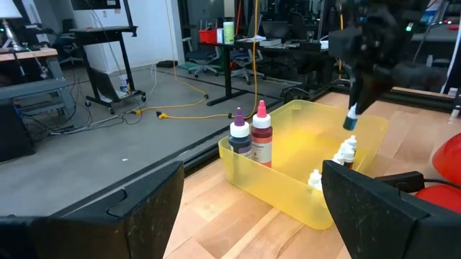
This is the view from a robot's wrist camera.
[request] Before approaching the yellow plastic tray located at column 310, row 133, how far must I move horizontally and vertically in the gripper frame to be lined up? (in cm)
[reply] 15.8 cm to the right, 12.2 cm down
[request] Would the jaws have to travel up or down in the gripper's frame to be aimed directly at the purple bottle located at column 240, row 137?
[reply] down
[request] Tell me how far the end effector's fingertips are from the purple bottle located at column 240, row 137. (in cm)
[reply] approx. 22.7 cm
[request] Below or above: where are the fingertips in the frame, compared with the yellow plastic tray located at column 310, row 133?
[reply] below
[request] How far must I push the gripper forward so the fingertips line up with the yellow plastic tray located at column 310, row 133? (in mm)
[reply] approx. 382 mm
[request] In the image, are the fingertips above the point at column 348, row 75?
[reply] no
